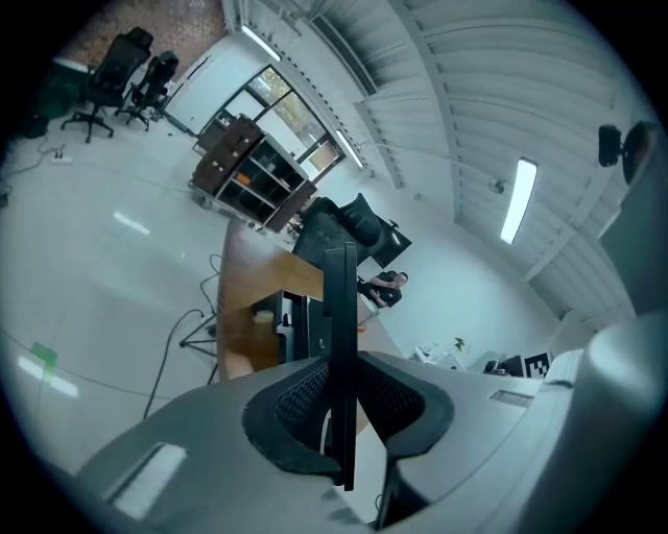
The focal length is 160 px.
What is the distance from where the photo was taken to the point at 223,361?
155 millimetres

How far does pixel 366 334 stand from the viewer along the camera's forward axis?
1.983 ft

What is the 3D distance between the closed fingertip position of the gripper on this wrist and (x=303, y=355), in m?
0.12

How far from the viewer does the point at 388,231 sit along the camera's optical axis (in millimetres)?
2634

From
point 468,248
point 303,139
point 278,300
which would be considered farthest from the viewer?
point 303,139

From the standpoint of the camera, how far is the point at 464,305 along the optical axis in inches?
73.00

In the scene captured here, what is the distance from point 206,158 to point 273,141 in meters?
0.67

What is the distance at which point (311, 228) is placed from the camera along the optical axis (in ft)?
2.15

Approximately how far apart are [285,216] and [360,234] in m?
1.47

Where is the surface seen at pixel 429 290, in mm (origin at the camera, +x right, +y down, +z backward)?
(1432, 344, -2196)

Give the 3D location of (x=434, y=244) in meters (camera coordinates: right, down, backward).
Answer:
(1.674, -0.400, -2.405)

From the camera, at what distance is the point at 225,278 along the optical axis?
254 millimetres

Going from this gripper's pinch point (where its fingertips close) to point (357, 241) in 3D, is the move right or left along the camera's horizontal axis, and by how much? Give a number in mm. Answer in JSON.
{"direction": "right", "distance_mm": 113}

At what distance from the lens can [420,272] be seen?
2364 millimetres

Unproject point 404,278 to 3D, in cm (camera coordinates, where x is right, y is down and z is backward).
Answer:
(91.7, 14.6, -200.8)

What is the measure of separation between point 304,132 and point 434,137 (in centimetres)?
308.0

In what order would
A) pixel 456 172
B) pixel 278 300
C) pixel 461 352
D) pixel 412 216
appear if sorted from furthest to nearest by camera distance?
pixel 412 216 → pixel 456 172 → pixel 461 352 → pixel 278 300

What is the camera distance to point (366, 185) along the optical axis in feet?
12.09

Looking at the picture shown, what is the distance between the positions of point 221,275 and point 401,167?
3.59 m

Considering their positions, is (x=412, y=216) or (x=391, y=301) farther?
(x=412, y=216)

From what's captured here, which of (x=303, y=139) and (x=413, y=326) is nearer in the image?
(x=413, y=326)

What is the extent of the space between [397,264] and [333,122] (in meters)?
3.62

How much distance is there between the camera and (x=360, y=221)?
769 millimetres

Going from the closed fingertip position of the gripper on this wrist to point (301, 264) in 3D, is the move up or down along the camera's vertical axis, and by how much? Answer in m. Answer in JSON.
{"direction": "up", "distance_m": 0.068}

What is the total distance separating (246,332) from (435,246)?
2.86 m

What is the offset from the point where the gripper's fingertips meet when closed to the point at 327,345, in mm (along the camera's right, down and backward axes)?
(-22, 72, -129)

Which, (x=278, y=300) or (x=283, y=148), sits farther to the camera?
(x=283, y=148)
